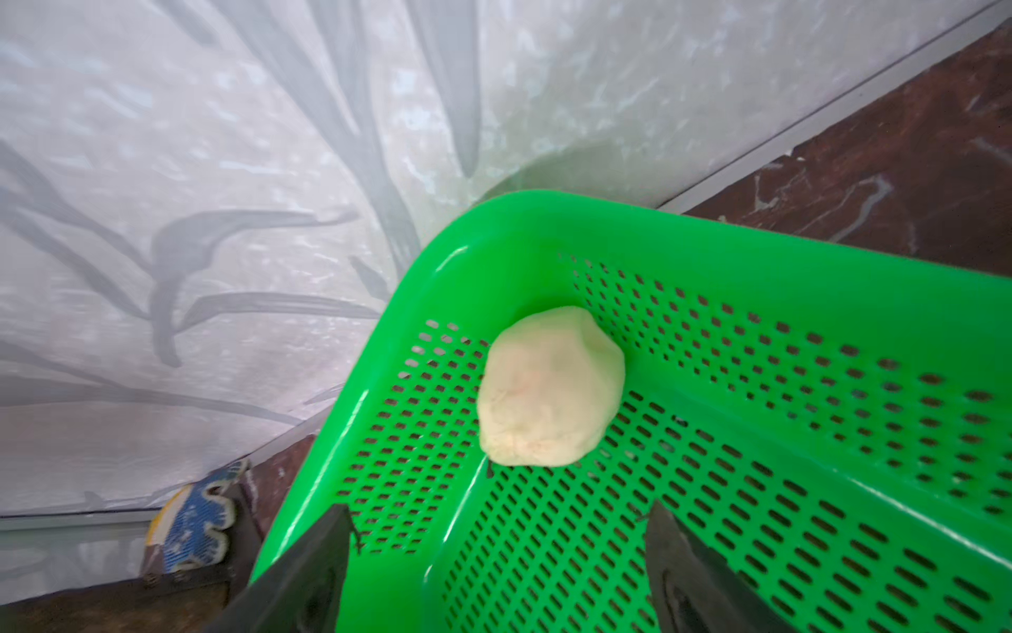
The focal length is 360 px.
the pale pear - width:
68 millimetres
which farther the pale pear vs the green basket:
the pale pear
